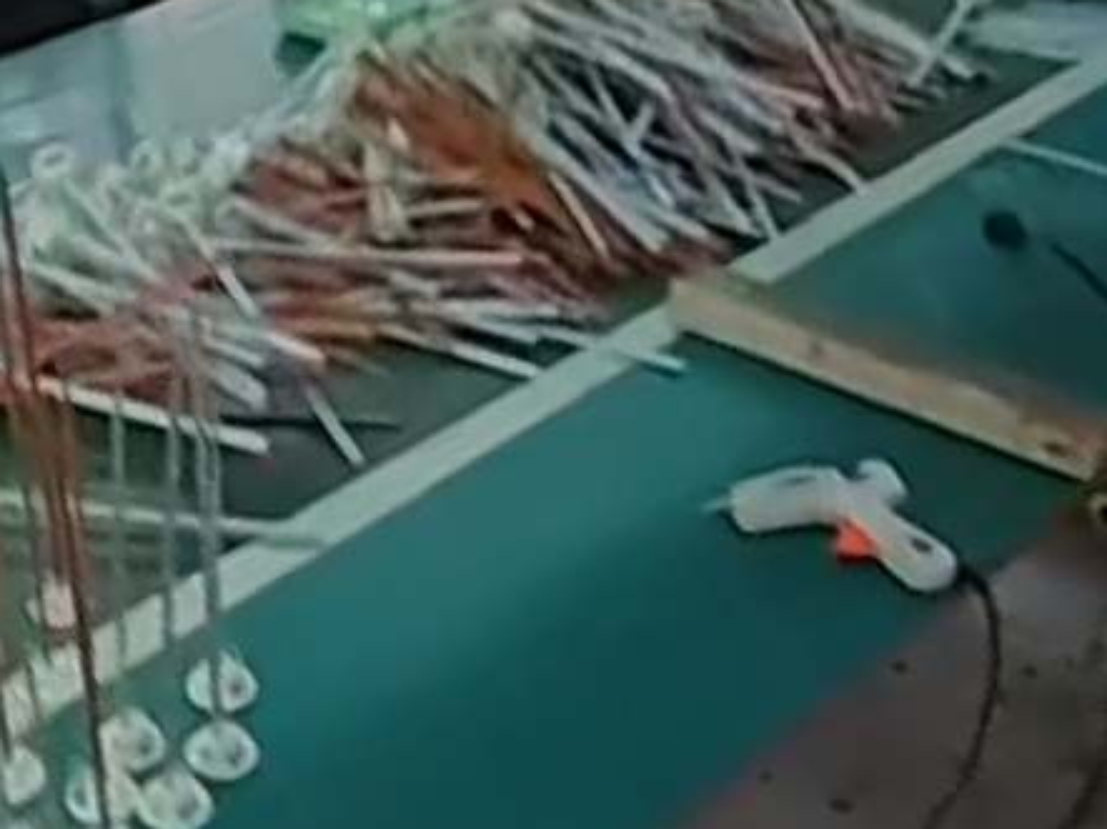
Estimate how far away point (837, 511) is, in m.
1.21
